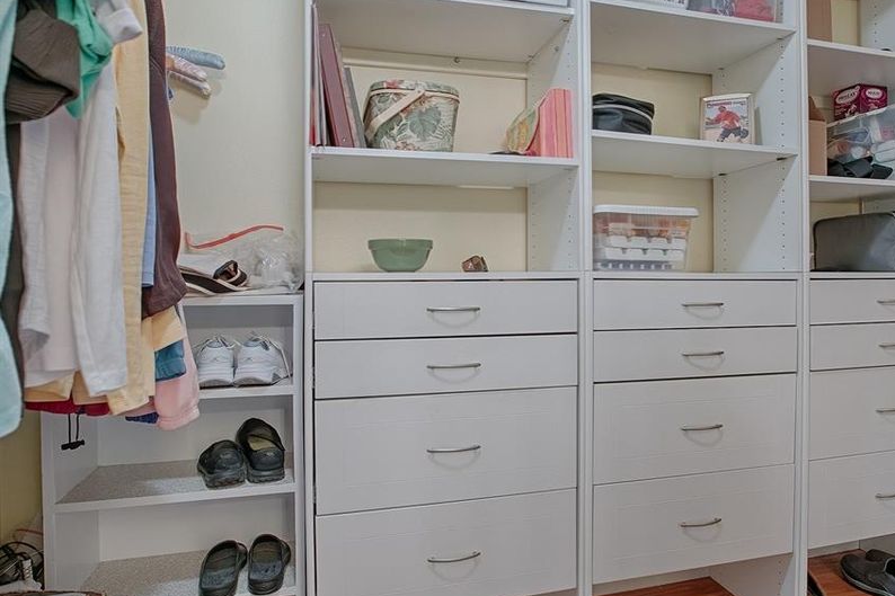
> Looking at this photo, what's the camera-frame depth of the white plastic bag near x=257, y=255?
1.78 metres.
